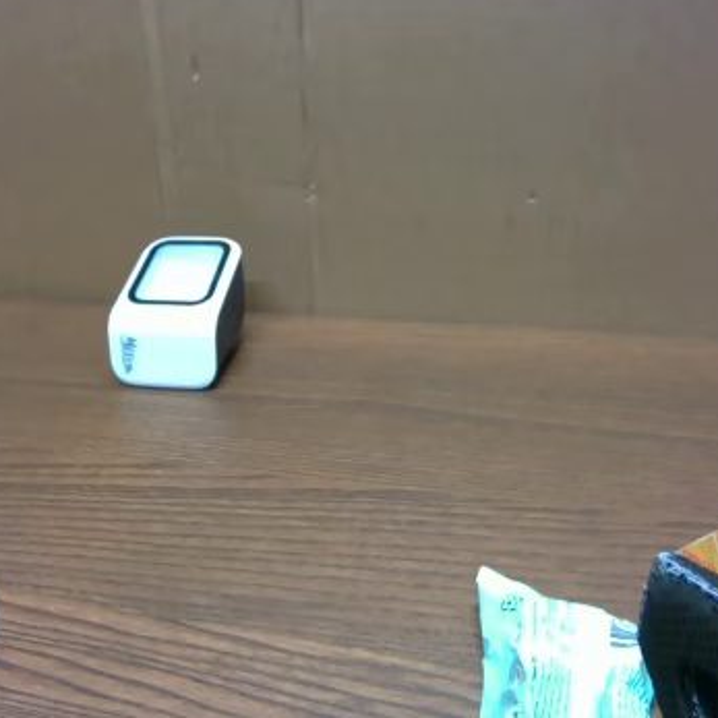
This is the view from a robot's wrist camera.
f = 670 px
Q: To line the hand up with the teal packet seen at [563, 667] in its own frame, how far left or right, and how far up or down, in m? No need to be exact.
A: right 0.10 metres, down 0.15 metres
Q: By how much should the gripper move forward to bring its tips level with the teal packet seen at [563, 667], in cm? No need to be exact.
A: 11 centimetres
